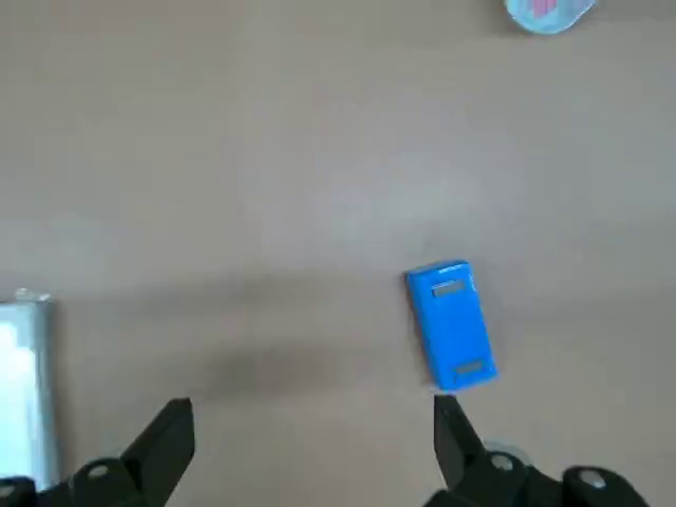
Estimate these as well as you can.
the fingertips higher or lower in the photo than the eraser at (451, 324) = lower
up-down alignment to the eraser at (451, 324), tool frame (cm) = 3 down
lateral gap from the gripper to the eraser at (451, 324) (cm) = 11 to the right
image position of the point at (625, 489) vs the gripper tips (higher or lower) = lower
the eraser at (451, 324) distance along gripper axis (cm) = 20
